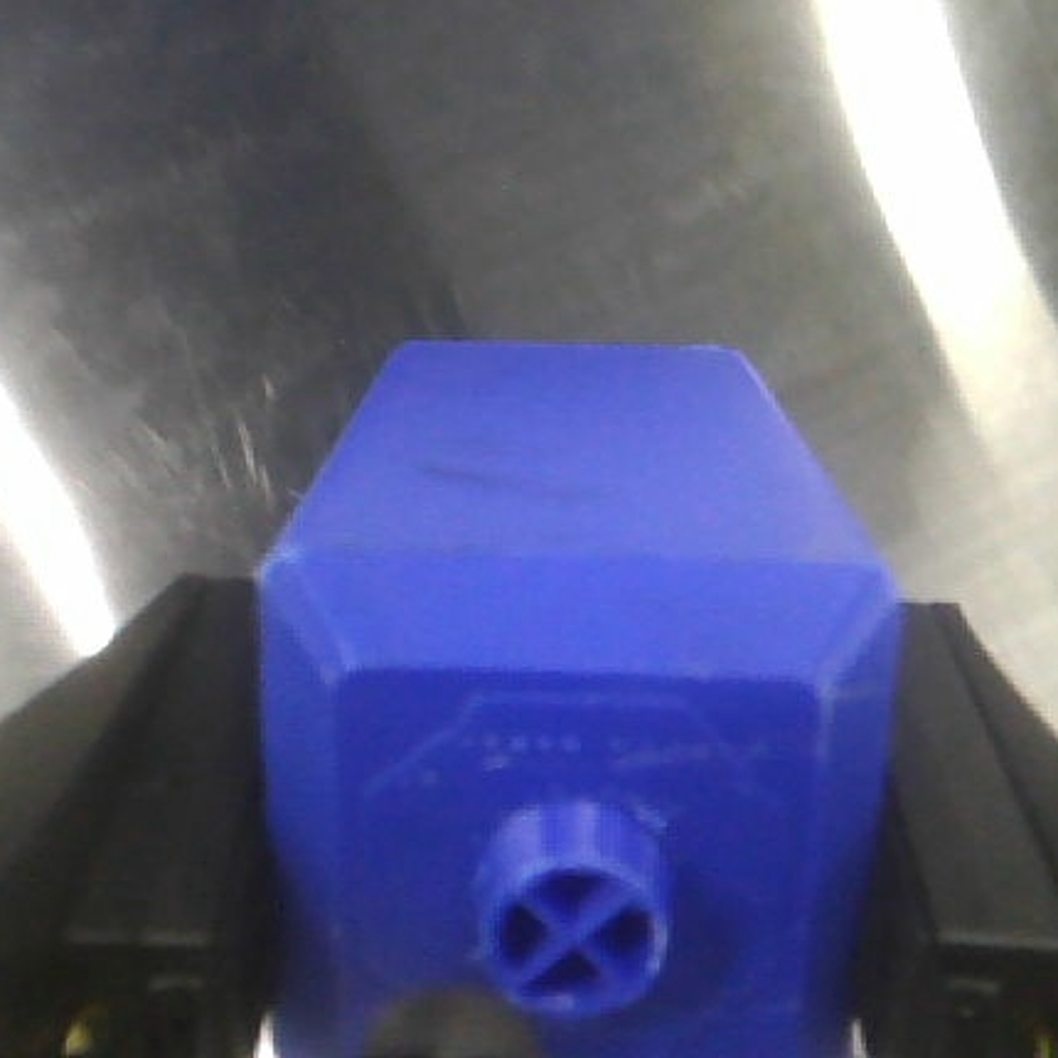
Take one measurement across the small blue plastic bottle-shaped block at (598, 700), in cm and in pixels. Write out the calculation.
Physical size ≈ 4.3 cm
Edge pixels: (264, 700), (889, 700)
Size in pixels = 889 - 264 = 625 px
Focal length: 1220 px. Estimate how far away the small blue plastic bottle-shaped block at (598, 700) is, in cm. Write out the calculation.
Distance = focal length · physical size / size in pixels = 1220 · 4.3 / 625 = 8.4 cm
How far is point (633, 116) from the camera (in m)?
0.308
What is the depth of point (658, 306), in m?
0.294
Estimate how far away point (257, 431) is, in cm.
28.0
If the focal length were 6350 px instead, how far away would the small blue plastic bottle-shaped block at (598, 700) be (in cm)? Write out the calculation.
Distance = focal length · physical size / size in pixels = 6350 · 4.3 / 625 = 43.7 cm
